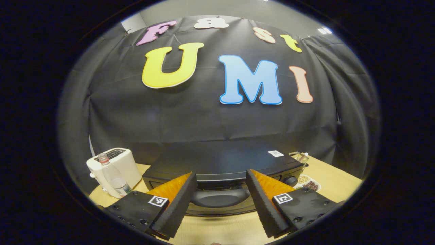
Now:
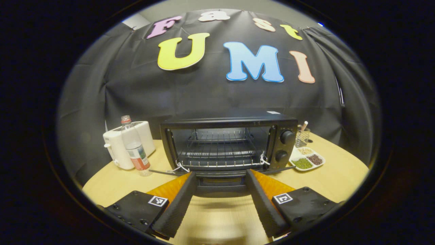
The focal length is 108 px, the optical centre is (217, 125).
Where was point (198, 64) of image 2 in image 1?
[188, 83]
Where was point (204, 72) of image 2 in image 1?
[194, 93]
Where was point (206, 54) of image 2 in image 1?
[198, 69]
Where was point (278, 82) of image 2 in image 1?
[276, 104]
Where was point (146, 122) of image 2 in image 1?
[129, 151]
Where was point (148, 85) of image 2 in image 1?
[131, 104]
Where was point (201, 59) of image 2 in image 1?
[191, 76]
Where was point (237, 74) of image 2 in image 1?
[232, 96]
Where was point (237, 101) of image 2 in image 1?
[230, 128]
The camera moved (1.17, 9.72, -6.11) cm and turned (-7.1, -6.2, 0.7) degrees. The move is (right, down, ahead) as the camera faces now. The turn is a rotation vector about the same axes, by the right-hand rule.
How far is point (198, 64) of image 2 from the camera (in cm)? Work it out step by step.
In image 1: (188, 83)
Lens distortion: too large to triangulate
Depth ≈ 50.9 cm
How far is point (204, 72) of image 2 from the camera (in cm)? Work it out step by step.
In image 1: (194, 93)
Lens distortion: too large to triangulate
Depth ≈ 52.0 cm
